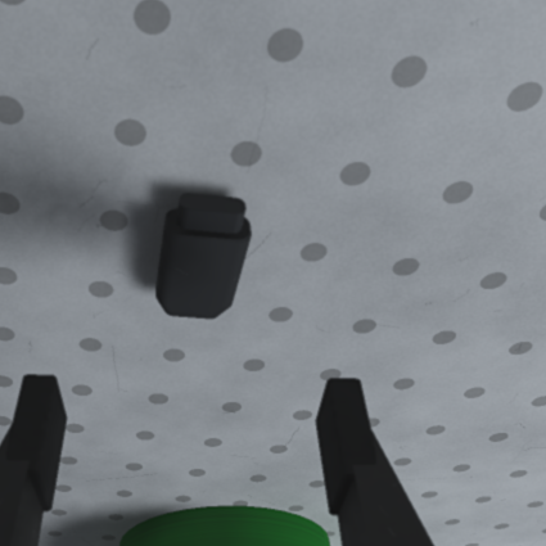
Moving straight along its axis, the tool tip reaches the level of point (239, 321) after 2 inches.
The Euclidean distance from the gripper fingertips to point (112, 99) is 3 inches.
